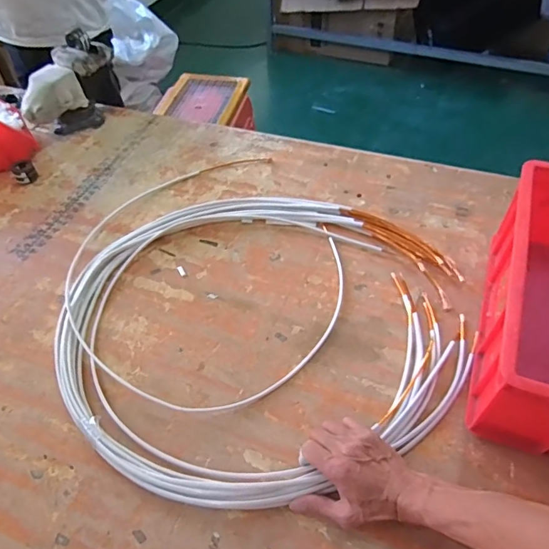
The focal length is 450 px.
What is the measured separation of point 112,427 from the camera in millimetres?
569

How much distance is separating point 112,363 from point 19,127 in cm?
61.8

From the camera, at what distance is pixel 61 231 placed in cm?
84.8

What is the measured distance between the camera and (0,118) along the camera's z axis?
95.2 cm

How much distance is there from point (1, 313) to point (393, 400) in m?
0.62

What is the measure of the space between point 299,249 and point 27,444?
51.4 centimetres

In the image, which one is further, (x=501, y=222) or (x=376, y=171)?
(x=376, y=171)

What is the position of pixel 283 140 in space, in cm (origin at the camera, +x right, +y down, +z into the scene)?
(1.8, -29.0, 103.1)

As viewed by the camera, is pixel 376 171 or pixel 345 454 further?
pixel 376 171

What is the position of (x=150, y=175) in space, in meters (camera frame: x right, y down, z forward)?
(-0.261, -0.202, 0.960)

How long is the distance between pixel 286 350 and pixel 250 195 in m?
0.38

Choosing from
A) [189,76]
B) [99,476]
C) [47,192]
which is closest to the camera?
[99,476]

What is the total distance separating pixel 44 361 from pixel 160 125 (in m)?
0.65

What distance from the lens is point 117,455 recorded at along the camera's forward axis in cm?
53.4

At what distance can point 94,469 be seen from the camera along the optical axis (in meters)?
0.54

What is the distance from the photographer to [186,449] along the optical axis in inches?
21.91

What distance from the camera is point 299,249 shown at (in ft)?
2.63

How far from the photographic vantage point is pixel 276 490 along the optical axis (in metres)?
0.51

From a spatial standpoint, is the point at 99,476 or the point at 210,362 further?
the point at 210,362

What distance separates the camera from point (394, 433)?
1.865ft

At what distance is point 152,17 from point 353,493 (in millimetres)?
2657

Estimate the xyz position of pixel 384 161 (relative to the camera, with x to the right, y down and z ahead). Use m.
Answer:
(0.225, -0.228, 0.968)

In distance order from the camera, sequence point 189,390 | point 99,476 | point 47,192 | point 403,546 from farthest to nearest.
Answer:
point 47,192
point 189,390
point 99,476
point 403,546
